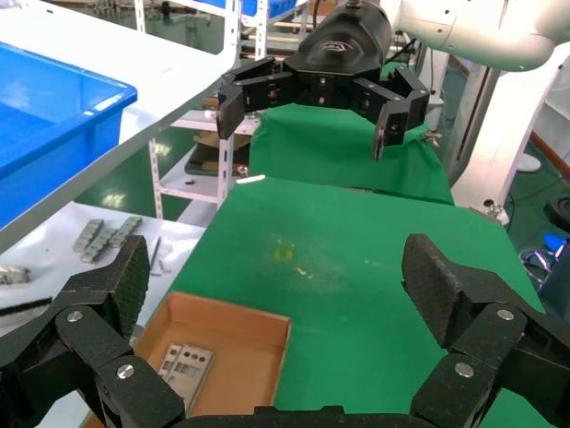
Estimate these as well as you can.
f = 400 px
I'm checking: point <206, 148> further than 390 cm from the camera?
No
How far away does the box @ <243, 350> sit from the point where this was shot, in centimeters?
56 cm
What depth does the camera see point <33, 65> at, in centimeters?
42 cm
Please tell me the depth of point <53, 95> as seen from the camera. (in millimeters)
435 mm
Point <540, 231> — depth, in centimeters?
258 cm
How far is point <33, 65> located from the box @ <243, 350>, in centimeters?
44 cm
